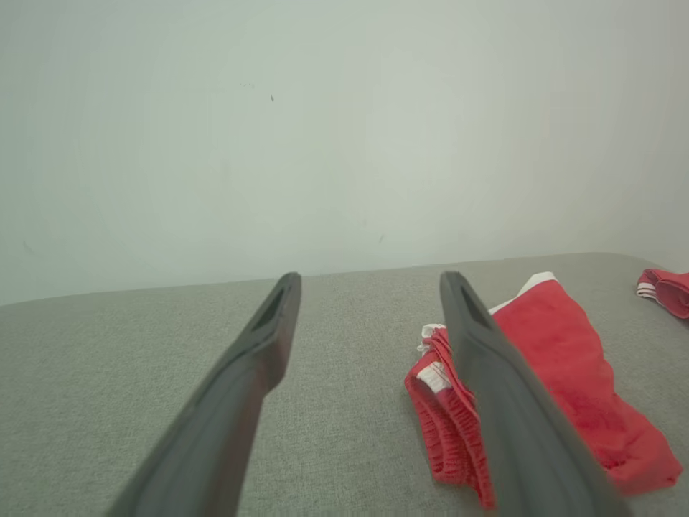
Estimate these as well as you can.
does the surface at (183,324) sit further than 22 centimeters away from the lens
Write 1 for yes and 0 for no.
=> 1
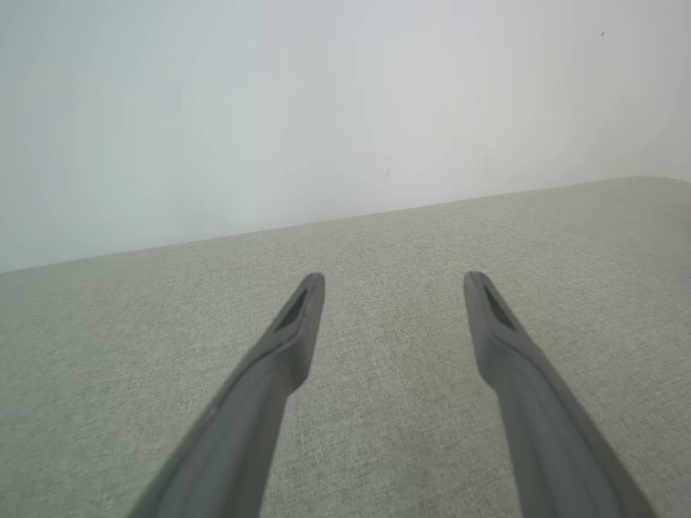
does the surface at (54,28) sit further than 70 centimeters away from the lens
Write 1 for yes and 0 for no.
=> 0
